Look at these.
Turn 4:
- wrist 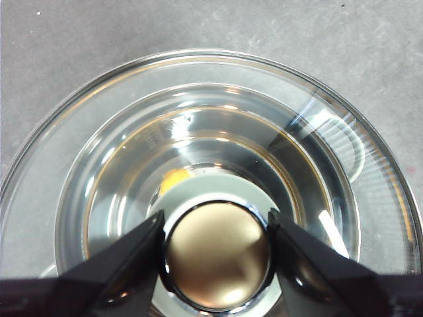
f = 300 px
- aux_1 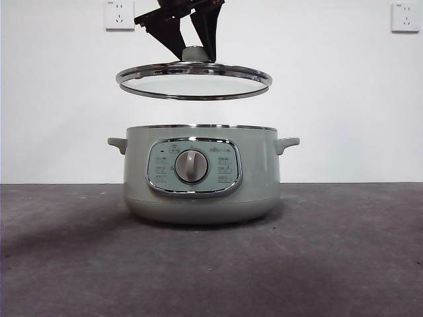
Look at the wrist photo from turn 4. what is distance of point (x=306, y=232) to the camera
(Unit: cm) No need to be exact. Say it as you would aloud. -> Ten centimetres
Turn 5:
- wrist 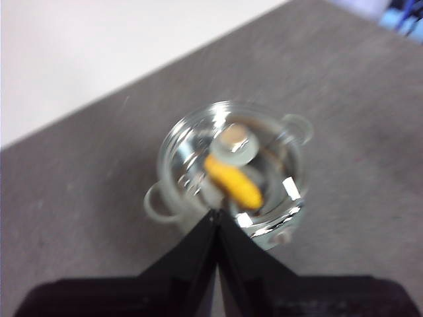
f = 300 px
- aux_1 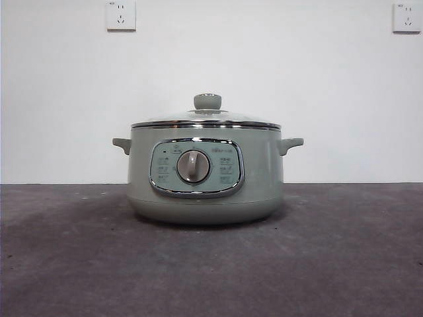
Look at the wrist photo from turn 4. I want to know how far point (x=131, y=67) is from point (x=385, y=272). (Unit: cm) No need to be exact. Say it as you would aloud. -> Thirty-six centimetres
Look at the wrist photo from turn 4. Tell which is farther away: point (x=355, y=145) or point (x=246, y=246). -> Point (x=355, y=145)
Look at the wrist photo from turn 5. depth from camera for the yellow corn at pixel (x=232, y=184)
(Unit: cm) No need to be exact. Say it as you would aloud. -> Forty-nine centimetres
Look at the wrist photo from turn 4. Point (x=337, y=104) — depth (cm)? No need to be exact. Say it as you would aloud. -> Eighteen centimetres
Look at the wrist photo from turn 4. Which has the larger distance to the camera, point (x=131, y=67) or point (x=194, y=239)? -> Point (x=131, y=67)
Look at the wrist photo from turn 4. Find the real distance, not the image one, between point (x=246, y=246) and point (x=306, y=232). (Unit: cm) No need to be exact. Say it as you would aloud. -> Two centimetres
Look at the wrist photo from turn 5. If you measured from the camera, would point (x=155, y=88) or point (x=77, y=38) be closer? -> Point (x=77, y=38)
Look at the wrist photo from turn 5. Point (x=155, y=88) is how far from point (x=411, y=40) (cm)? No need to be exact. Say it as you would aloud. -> Seventy-one centimetres
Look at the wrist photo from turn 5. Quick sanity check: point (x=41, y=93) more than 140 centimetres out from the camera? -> Nope
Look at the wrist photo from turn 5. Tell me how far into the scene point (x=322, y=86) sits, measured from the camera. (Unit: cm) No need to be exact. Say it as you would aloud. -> Seventy-five centimetres
